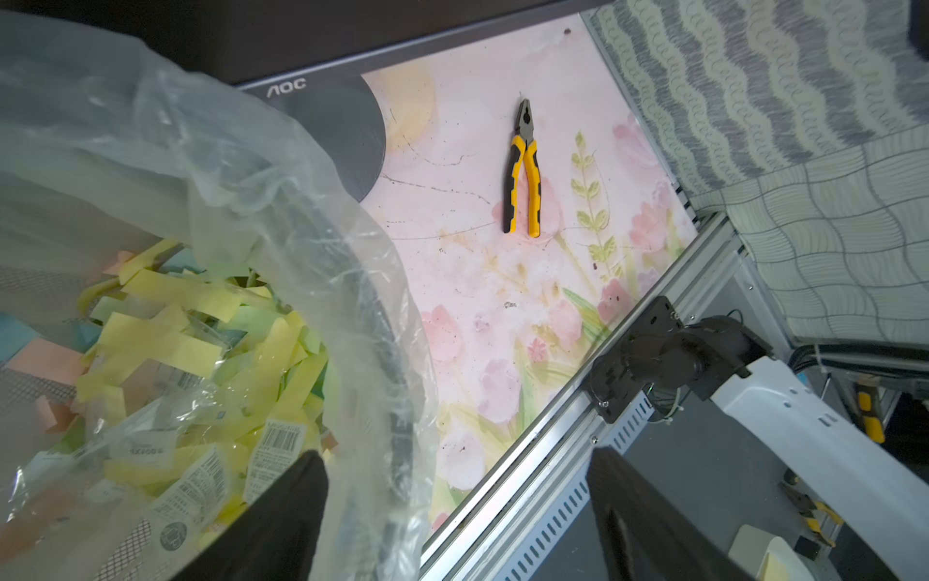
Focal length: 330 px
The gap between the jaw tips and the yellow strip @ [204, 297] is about 21.8 centimetres.
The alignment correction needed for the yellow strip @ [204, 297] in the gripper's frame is 17.3 centimetres left and 2.0 centimetres down.
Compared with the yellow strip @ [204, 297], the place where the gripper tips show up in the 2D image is lower.
